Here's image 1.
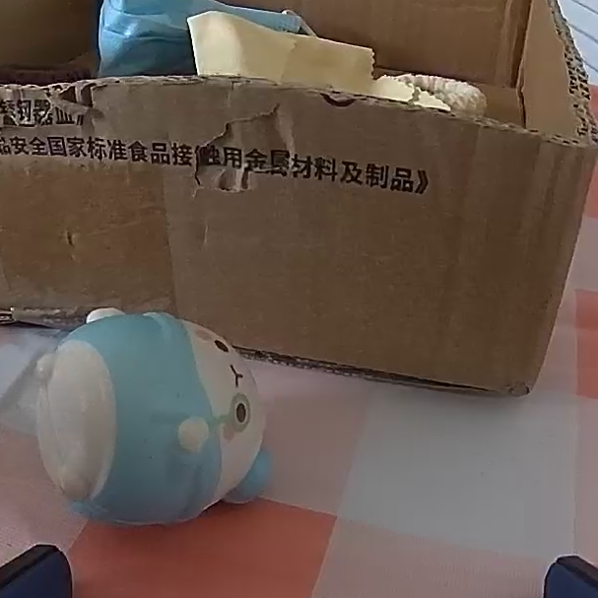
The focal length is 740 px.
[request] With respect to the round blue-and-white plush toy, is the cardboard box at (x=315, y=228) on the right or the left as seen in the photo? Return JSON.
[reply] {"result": "right"}
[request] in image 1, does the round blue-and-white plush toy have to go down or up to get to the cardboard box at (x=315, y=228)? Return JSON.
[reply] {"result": "up"}
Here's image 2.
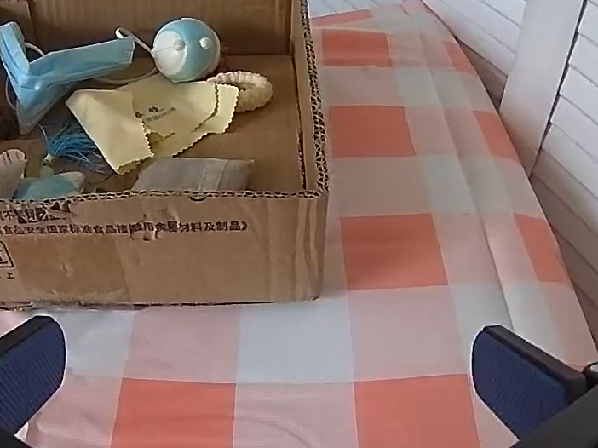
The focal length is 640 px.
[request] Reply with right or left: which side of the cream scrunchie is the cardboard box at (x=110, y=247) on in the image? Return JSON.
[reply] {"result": "left"}
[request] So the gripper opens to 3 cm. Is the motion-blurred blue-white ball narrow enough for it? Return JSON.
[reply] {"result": false}
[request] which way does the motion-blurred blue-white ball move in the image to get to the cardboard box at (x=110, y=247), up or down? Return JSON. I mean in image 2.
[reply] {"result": "down"}
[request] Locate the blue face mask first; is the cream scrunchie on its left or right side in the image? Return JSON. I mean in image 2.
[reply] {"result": "right"}
